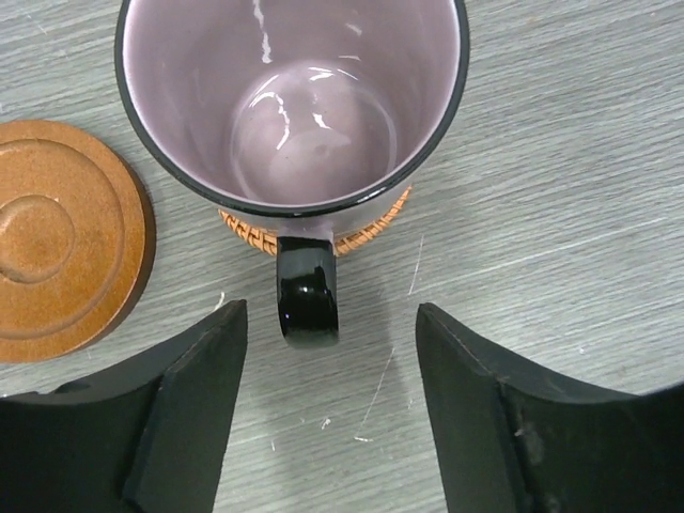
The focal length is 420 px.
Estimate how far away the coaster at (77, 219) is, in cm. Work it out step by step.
Physical span: about 9.8 cm
Edge pixels: (77, 128), (77, 347)
Span in the image = 347 - 128 = 219 px
Depth = focal length * physical span / span in the image = 420 * 9.8 / 219 = 18.8 cm
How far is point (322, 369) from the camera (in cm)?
18.8
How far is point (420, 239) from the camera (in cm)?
19.2
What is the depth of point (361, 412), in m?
0.187
